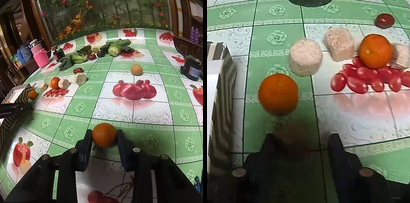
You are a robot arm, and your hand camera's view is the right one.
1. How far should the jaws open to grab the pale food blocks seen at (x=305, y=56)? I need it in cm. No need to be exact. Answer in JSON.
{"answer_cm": 3}
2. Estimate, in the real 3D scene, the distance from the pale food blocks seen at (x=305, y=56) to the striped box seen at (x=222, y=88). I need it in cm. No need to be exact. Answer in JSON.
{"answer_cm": 7}
